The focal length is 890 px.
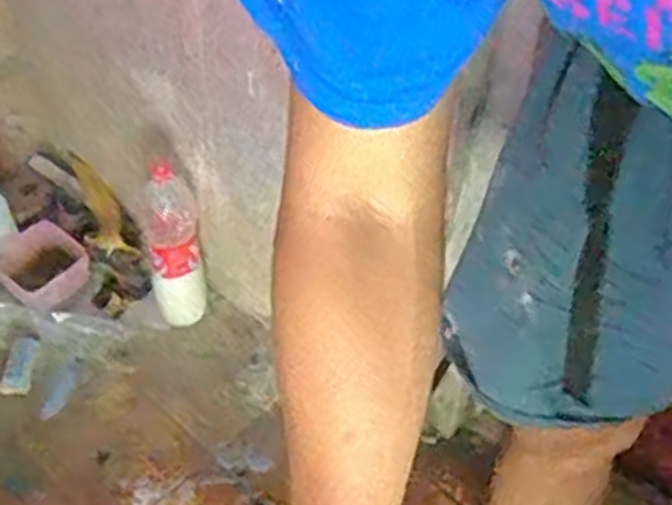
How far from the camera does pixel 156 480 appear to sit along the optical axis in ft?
4.19

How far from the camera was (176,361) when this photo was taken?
4.652 ft

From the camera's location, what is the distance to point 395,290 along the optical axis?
430mm

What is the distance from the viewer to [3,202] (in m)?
1.40

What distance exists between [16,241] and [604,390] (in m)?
1.07

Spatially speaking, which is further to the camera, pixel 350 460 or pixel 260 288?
pixel 260 288

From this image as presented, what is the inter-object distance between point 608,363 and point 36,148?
114.5 centimetres

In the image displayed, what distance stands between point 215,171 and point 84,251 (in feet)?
1.04

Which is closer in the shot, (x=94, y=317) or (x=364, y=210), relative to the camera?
(x=364, y=210)

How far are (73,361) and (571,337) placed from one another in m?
0.91

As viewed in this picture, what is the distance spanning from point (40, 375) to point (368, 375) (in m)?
1.05

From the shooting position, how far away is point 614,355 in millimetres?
659

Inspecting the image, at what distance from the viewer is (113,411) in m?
1.34

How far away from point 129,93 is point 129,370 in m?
0.43

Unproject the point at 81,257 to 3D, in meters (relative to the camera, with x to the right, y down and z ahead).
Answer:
(-0.425, 0.008, 1.458)

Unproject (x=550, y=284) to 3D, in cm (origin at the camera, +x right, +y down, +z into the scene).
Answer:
(15.6, 2.3, 65.4)

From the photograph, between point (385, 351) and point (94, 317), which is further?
point (94, 317)

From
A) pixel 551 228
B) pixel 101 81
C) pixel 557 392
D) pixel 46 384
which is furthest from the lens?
pixel 46 384

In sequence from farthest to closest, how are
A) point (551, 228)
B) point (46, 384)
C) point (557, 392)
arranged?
point (46, 384), point (557, 392), point (551, 228)

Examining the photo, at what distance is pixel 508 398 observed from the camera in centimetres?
71.2

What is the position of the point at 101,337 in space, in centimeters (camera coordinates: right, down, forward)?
(-37.6, 13.7, 139.8)

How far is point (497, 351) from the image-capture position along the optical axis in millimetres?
706

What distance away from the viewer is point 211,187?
4.291 feet
